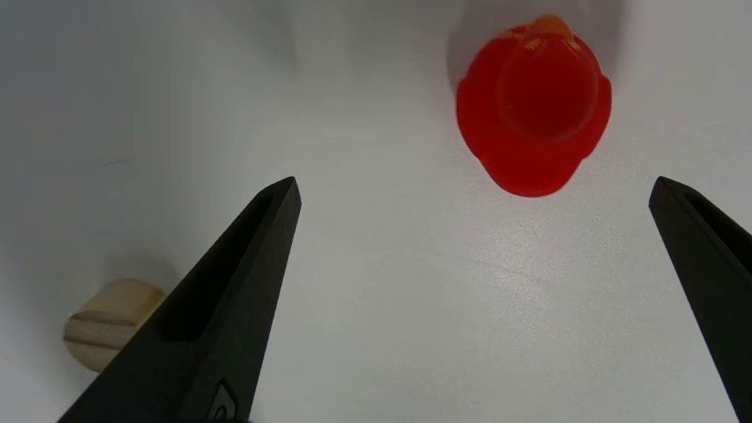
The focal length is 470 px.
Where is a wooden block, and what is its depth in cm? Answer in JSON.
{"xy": [110, 323], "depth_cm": 16.7}
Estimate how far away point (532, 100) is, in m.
0.117
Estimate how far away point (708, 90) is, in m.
0.156
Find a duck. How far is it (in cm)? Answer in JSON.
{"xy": [532, 110], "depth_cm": 11.8}
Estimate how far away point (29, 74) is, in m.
0.153
